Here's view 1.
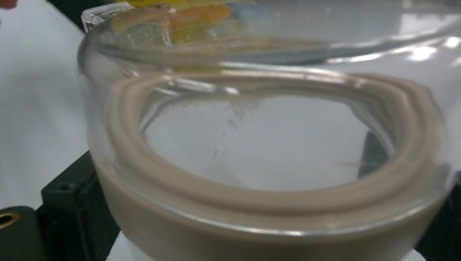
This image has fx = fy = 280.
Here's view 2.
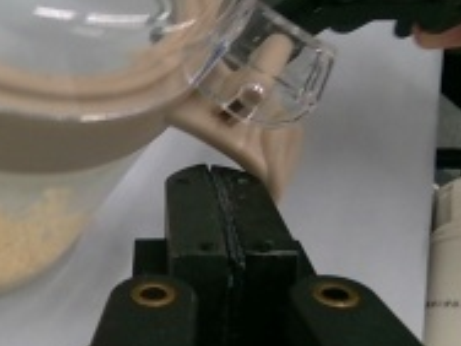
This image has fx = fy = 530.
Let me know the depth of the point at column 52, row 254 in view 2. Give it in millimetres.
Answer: 149
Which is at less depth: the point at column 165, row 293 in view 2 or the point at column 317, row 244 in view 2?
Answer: point at column 165, row 293 in view 2
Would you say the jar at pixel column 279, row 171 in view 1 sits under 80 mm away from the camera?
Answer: No
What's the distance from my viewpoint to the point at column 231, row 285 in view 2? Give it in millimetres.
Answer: 82
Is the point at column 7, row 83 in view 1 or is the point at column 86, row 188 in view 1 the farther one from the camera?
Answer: point at column 7, row 83 in view 1
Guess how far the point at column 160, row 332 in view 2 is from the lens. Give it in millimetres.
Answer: 64
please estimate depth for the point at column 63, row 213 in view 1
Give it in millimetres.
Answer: 67
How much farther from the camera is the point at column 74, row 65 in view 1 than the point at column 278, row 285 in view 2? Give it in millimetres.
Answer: 173
